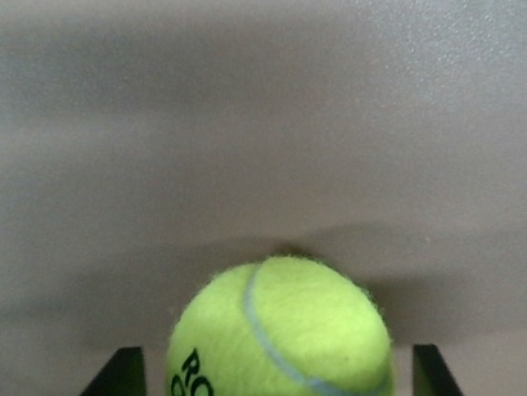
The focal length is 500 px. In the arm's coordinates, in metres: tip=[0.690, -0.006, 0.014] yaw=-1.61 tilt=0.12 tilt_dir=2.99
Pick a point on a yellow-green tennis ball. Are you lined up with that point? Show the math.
Yellow-green tennis ball: pixel (280, 372)
Where the gripper would land: (278, 359)
Error right in the picture ≈ 0.003 m
Error up in the picture ≈ 0.022 m (measured in the arm's xy plane; from this camera angle, the point appears below the landing spot)
Picture right, in the arm's axes = (cos(yaw), sin(yaw)) = (cos(-1.61), sin(-1.61)) = (-0.039, -0.999)
Picture up, in the arm's axes = (-sin(yaw), cos(yaw)) = (0.999, -0.039)
Move = error right × picture right + error up × picture up = 0.003 × (-0.039, -0.999) + 0.022 × (0.999, -0.039) = (0.022, -0.004) m
Target = tip + move = (0.690, -0.006) + (0.022, -0.004) = (0.712, -0.010) m
Length of the move = √(0.022² + (-0.004)²) = 0.022 m
Lined up (within 0.02 m)? 0.022 ≥ 0.02, so no
